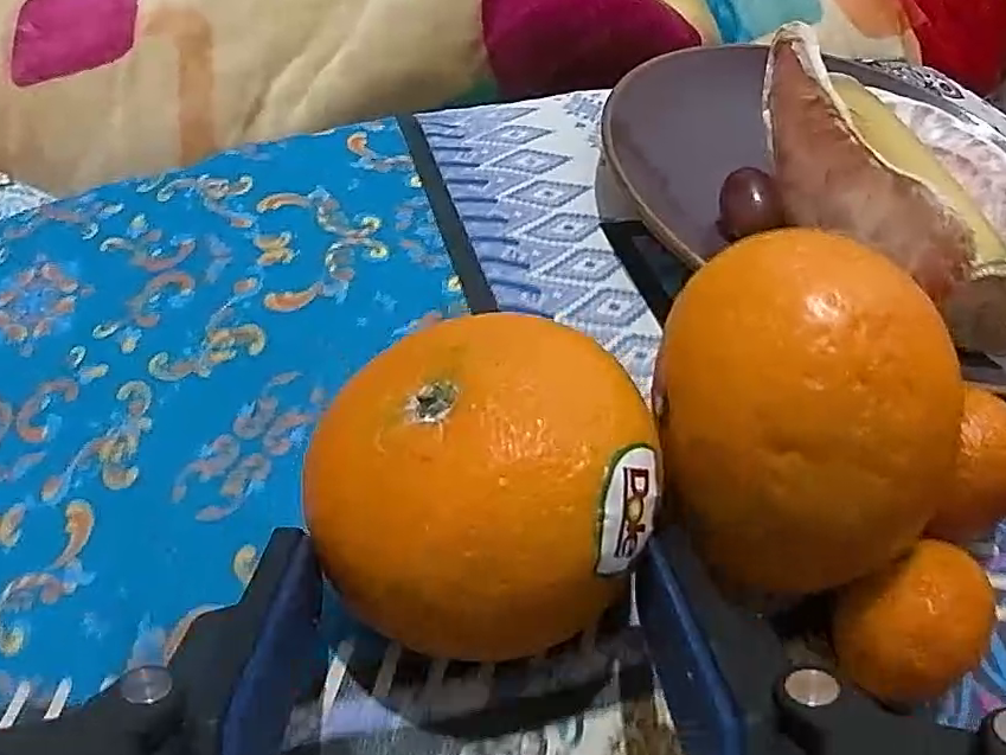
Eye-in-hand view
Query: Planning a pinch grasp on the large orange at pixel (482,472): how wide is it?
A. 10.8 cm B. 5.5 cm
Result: B. 5.5 cm
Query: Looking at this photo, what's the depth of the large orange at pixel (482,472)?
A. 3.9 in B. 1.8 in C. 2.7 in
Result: A. 3.9 in
